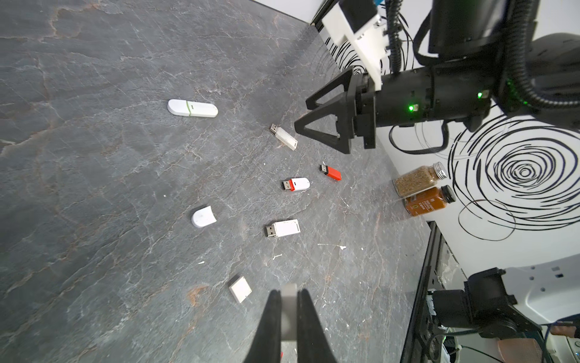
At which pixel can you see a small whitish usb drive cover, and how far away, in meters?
(288, 314), 0.083 meters

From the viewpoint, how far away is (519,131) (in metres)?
0.492

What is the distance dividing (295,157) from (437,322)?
1.390ft

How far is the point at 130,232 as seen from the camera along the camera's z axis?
0.175 metres

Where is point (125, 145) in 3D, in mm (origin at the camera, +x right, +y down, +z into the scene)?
(-158, -34, 196)

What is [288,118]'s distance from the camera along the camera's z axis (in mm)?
381

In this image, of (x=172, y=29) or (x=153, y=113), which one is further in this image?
(x=172, y=29)

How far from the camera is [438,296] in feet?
1.376

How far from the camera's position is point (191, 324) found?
0.177 meters

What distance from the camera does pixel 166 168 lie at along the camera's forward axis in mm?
212

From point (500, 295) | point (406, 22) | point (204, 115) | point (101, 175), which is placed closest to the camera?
point (101, 175)

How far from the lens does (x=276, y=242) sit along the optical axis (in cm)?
26.3

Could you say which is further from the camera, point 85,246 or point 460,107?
point 460,107

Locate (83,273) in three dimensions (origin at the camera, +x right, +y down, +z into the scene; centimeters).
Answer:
(-15.0, 6.2, 14.9)

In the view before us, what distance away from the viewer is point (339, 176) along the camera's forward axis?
39.8cm

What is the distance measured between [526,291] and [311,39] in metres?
0.690

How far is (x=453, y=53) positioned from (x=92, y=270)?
349 mm

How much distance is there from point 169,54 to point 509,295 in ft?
1.999
